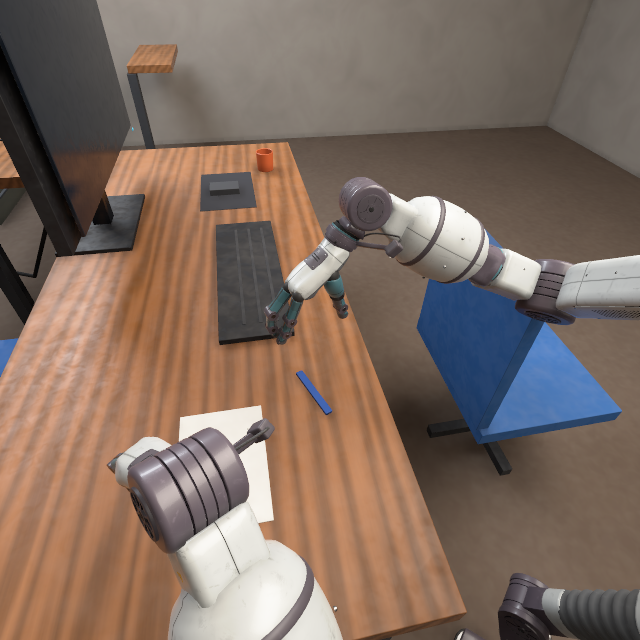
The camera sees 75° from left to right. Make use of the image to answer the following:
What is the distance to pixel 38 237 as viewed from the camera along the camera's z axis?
9.209 feet

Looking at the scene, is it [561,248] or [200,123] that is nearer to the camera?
[561,248]

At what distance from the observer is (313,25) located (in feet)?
12.026

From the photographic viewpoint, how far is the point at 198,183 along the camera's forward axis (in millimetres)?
1792

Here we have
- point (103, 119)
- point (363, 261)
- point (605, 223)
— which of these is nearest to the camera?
point (103, 119)

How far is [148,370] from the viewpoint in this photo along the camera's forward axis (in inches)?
40.23

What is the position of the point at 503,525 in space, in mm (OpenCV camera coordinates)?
(657, 736, 1482)

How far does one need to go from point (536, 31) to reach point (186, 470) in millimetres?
5236

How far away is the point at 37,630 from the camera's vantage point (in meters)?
0.638

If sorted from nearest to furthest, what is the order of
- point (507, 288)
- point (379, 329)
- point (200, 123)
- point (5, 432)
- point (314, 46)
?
1. point (507, 288)
2. point (5, 432)
3. point (379, 329)
4. point (314, 46)
5. point (200, 123)

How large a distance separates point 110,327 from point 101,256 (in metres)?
0.371

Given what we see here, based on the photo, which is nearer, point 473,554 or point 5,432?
point 5,432

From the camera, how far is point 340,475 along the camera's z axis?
832 millimetres

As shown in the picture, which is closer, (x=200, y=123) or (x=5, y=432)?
(x=5, y=432)

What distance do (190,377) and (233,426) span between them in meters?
0.187

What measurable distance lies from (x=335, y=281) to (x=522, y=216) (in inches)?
115.64

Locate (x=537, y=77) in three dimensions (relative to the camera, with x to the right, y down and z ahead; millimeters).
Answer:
(2288, -2550, 4352)

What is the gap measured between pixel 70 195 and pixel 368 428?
2.992 ft

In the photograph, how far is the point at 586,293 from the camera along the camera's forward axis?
70.6 centimetres

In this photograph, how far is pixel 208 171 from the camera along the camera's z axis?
188.5 cm

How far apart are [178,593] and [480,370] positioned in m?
0.900

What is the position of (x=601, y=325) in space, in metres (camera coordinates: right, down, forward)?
(1.545, 0.030, 2.271)

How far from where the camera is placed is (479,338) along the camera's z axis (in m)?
1.158
